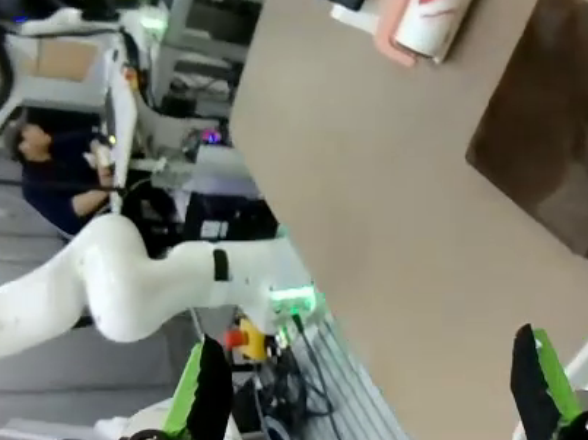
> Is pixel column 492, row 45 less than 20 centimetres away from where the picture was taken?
No
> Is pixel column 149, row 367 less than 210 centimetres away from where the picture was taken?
No
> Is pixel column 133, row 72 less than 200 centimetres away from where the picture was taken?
No
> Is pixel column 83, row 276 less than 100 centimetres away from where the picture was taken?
Yes
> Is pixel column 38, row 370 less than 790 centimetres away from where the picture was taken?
Yes
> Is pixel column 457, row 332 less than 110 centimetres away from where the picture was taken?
Yes
